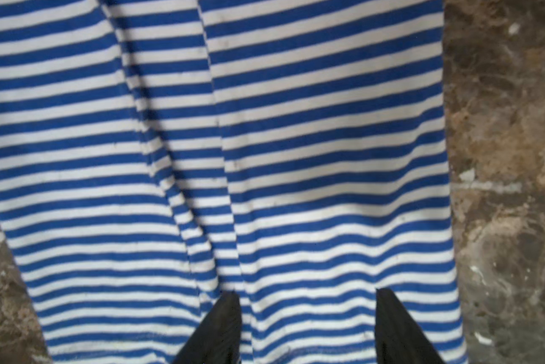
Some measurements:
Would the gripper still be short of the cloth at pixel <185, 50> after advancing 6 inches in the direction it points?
No
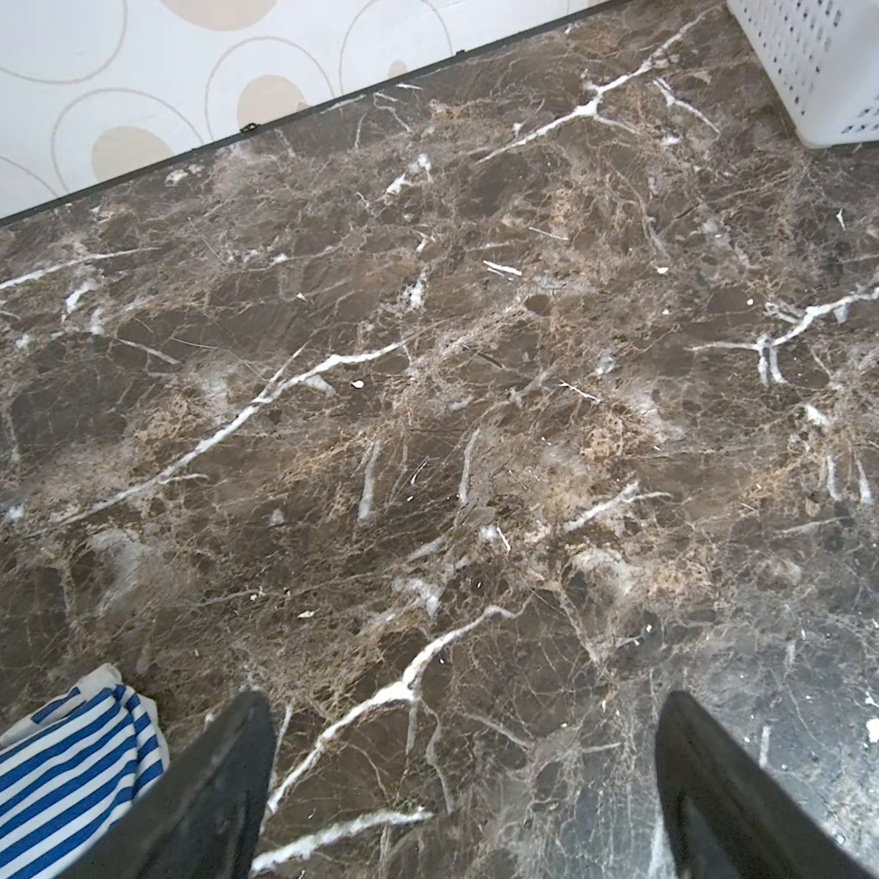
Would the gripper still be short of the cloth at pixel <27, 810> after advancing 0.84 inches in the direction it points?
Yes
